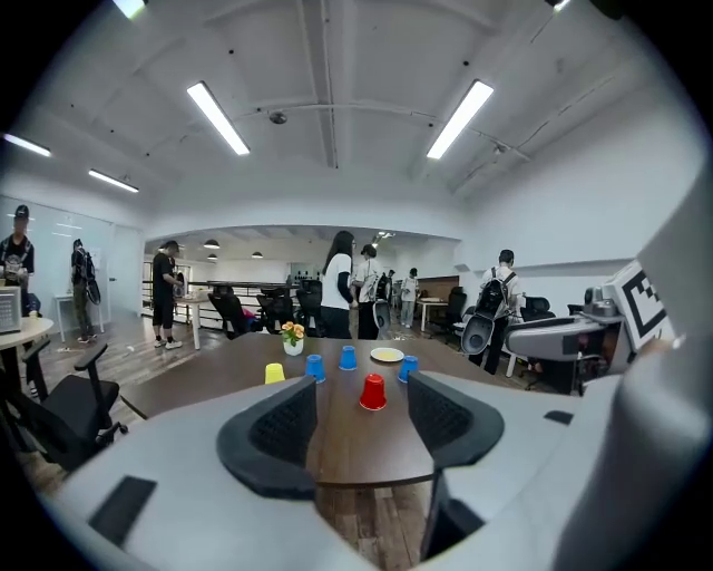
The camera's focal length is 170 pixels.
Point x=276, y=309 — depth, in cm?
approx. 210.8 centimeters
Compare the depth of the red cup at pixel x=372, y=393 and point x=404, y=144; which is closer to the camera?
the red cup at pixel x=372, y=393
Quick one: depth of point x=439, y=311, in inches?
approx. 146.9 inches
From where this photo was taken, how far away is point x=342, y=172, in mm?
approx. 2851 millimeters
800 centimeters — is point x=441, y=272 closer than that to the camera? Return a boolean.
true
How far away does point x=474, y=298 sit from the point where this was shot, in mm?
approx. 2836 millimeters
